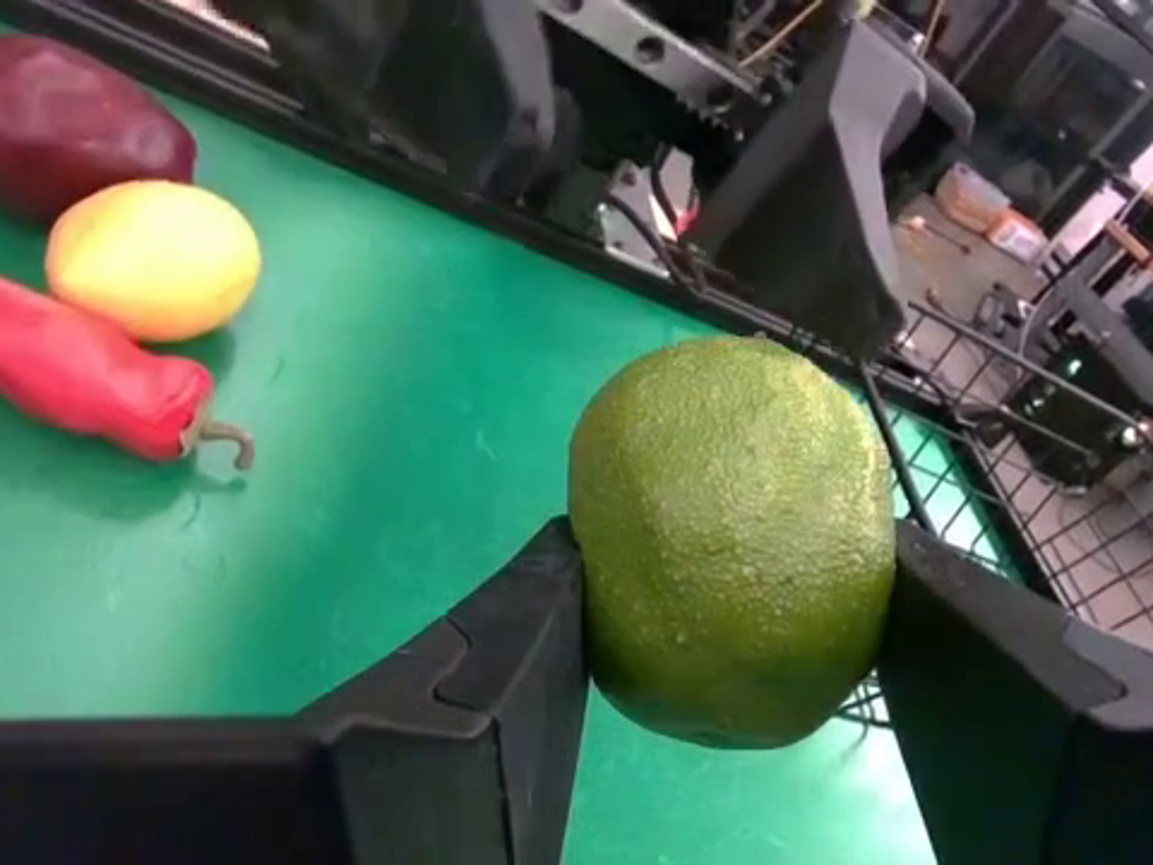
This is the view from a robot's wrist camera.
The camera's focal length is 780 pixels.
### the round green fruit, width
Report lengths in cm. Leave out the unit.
3.9

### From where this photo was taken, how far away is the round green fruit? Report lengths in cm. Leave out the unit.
8.7

